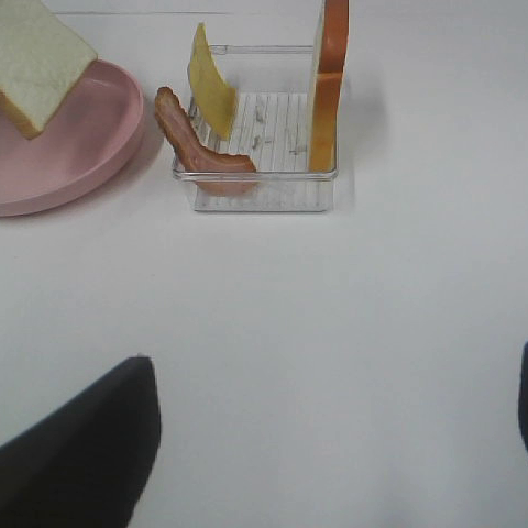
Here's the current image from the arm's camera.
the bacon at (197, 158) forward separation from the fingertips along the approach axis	0.349 m
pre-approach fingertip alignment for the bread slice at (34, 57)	left by 0.232 m / up by 0.053 m
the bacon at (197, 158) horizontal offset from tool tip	left by 0.103 m
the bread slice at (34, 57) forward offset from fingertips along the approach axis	0.376 m
